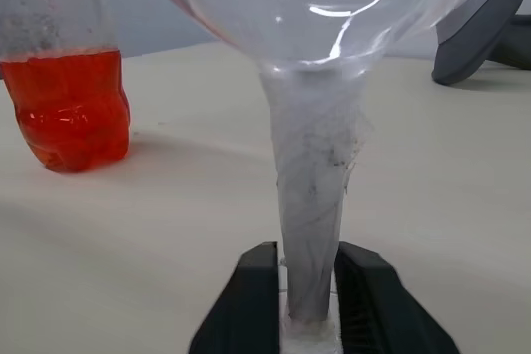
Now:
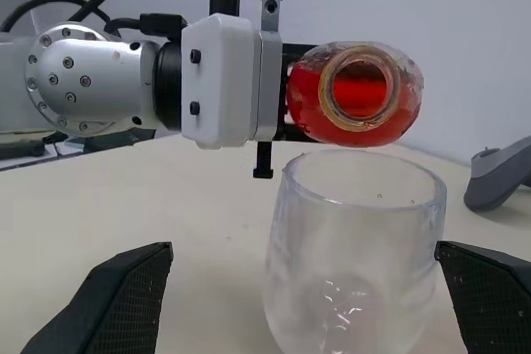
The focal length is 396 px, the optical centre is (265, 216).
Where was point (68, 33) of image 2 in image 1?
out of view
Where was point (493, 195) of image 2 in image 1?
[466, 59]
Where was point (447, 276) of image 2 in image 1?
on the gripper
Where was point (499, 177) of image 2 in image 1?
[471, 34]
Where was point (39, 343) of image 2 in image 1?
on the gripper
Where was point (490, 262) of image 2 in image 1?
on the gripper
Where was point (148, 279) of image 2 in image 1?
on the gripper
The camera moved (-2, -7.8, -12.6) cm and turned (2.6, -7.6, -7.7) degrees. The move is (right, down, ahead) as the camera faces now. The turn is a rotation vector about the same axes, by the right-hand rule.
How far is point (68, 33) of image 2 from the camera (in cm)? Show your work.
Match in image 1: out of view, so can't triangulate
Depth by eye ≈ 20.1 cm
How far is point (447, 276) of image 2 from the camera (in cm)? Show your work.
Match in image 1: it moves with the camera, so can't triangulate
Depth by eye ≈ 10.0 cm
